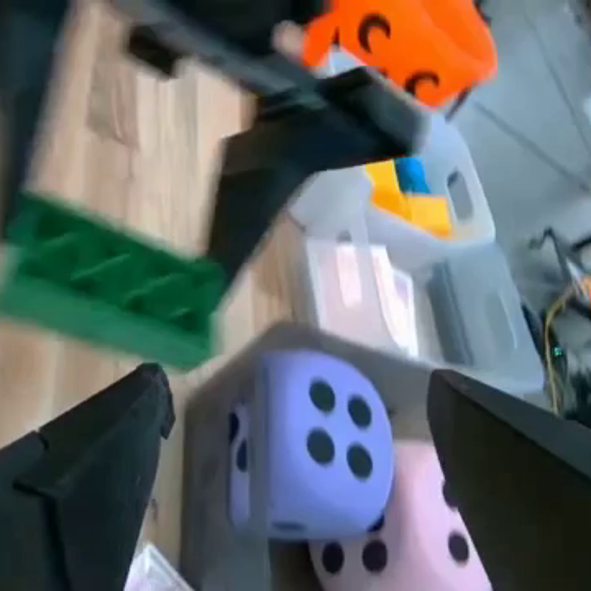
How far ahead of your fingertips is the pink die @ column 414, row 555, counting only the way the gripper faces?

about 10.3 cm

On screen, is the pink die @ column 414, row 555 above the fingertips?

no

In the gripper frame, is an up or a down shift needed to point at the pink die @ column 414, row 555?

down

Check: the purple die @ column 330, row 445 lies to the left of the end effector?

no

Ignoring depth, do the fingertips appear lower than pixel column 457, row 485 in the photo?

no

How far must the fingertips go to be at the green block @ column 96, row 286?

about 6.8 cm

